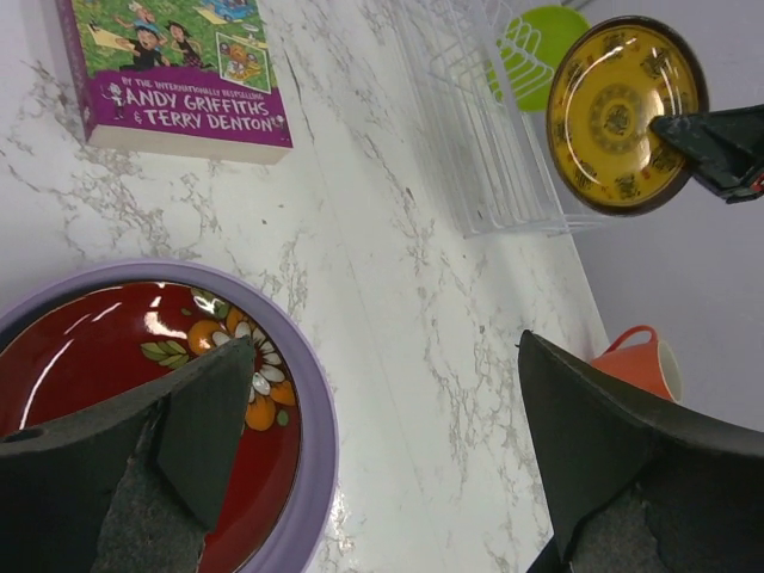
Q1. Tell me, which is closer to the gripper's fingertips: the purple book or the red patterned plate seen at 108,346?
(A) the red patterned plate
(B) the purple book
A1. A

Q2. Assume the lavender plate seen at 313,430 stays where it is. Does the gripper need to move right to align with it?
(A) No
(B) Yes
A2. A

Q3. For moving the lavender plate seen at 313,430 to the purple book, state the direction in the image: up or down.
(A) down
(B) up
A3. B

